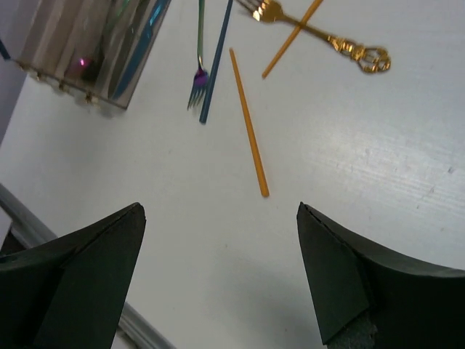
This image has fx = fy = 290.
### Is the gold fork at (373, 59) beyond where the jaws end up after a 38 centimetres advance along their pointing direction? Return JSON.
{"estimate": false}

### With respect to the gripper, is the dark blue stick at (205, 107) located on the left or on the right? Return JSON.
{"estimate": "left"}

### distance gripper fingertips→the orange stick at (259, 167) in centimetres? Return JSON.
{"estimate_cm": 16.3}

